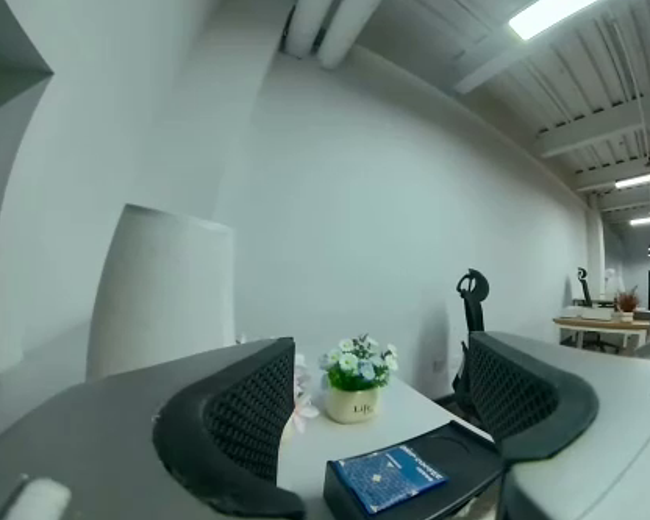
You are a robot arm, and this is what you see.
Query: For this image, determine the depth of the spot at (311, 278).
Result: 4.2 ft
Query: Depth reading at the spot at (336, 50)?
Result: 3.5 ft
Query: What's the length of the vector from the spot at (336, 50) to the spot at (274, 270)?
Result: 4.4 ft
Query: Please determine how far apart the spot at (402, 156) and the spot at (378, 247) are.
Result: 2.1 ft
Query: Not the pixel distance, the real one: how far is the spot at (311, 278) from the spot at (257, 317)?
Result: 1.1 ft
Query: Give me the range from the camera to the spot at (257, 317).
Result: 4.0 ft
